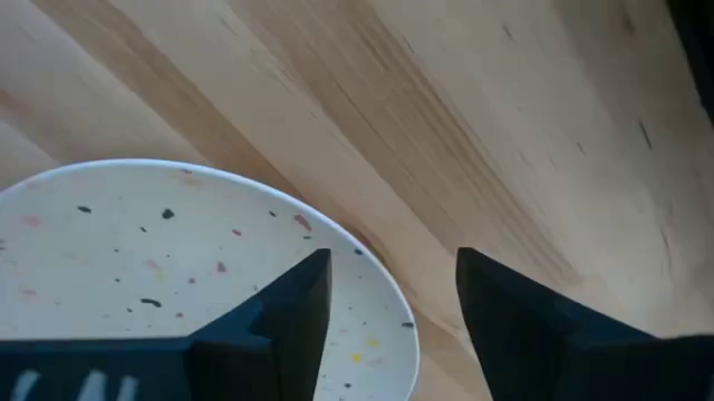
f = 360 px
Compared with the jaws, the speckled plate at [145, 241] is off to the left.
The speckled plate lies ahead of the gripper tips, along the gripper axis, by 0.9 in.
